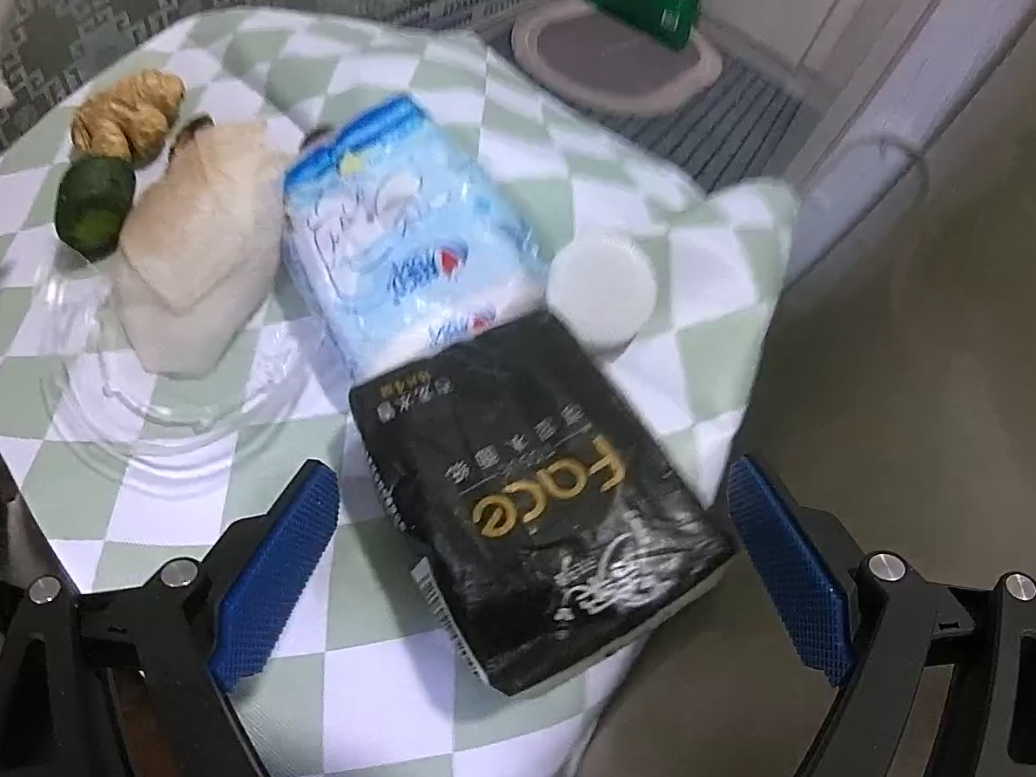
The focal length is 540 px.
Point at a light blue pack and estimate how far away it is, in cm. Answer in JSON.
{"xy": [403, 246], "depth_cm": 12.7}
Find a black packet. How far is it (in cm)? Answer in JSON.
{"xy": [542, 508], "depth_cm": 9.5}
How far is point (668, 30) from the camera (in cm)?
108.0
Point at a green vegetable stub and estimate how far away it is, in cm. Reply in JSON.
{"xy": [94, 216], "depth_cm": 12.2}
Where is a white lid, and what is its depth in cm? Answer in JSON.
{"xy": [603, 281], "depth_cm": 14.2}
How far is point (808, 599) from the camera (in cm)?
6.8
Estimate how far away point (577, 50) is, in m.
1.013
